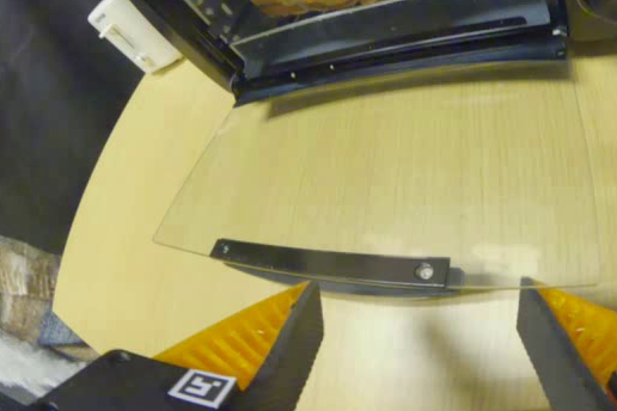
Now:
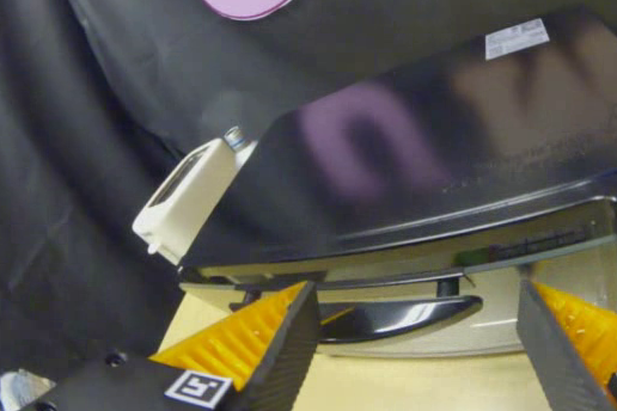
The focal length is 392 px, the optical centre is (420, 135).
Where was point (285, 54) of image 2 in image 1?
out of view
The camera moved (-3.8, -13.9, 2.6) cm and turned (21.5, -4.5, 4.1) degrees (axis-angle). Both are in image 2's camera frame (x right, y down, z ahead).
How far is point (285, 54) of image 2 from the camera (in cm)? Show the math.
Same point in image 1: out of view, so can't triangulate
Estimated depth ≈ 64.6 cm
